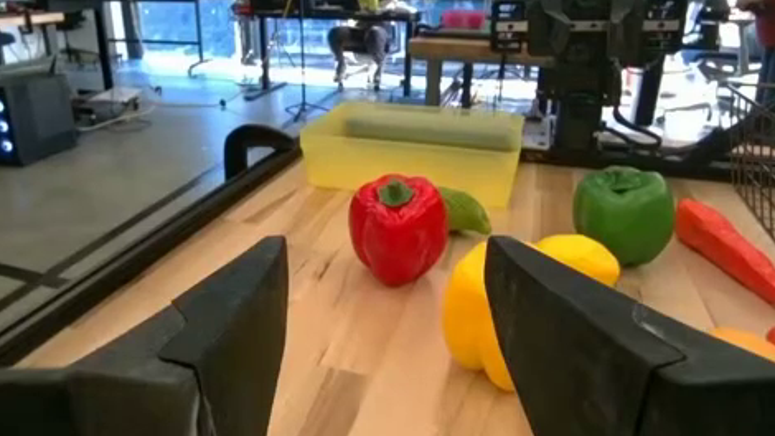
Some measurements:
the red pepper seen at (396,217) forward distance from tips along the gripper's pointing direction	0.281 metres
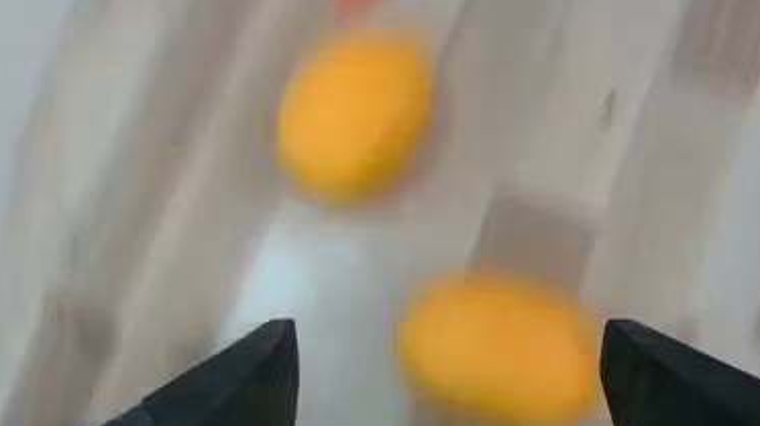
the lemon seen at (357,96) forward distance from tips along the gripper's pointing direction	0.152 metres
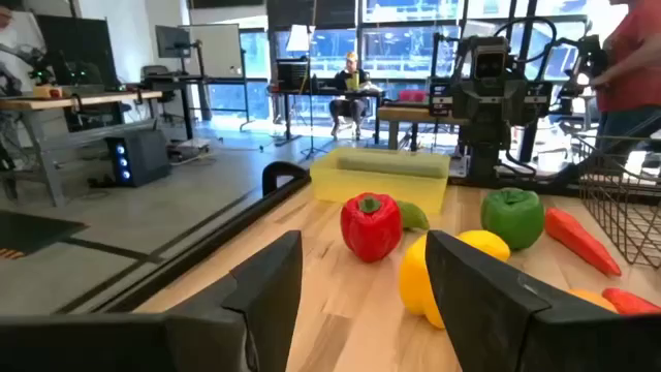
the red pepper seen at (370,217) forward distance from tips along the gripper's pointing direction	0.283 metres
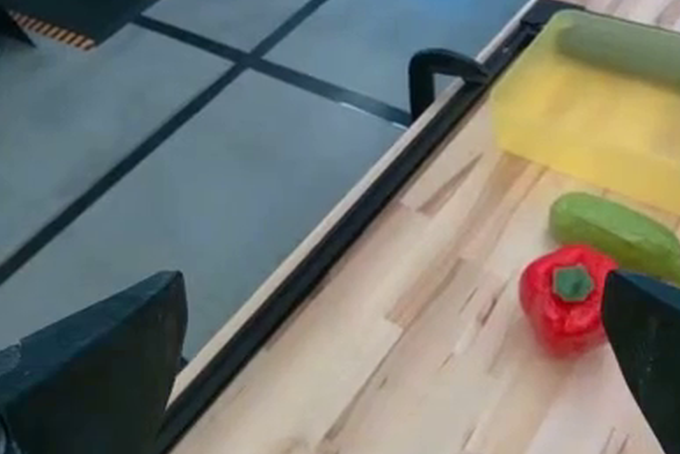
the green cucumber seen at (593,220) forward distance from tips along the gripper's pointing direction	0.365 metres
